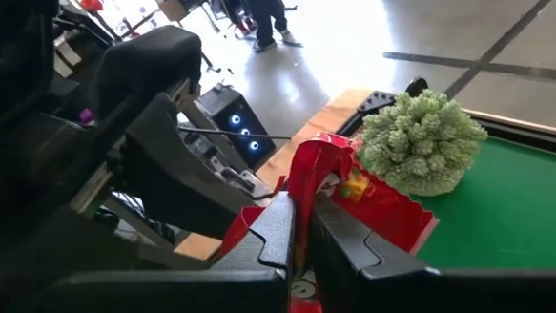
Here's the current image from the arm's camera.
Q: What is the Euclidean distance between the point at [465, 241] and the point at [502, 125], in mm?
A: 192mm.
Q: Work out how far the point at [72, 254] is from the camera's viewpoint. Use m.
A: 0.097m.
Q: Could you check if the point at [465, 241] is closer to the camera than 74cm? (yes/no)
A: Yes.
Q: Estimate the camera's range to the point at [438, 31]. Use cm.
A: 223.6cm.
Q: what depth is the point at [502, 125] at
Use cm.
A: 45.2cm.
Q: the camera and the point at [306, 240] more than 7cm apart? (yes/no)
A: Yes.
